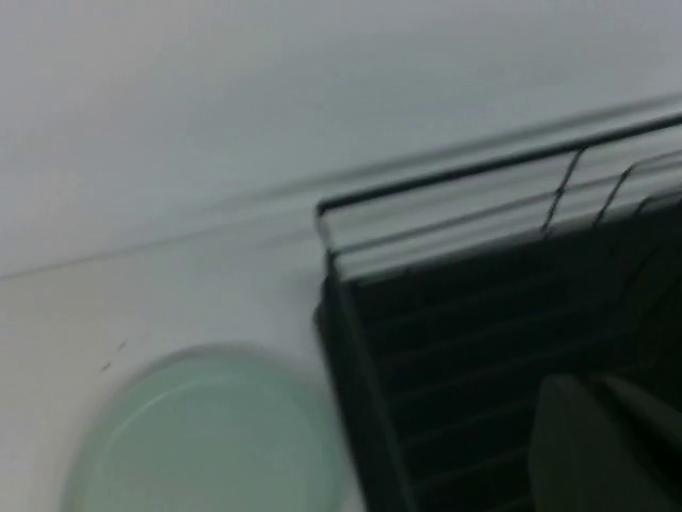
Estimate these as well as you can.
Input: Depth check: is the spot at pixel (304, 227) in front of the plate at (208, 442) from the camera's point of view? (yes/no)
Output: No
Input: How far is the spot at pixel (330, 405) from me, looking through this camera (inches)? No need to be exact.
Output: ~19 inches
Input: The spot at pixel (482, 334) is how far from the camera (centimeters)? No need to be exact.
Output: ~52 centimeters
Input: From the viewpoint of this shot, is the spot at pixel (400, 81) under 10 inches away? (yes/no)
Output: No
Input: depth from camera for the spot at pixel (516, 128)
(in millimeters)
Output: ~585 millimeters
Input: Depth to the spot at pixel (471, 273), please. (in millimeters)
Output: ~555 millimeters
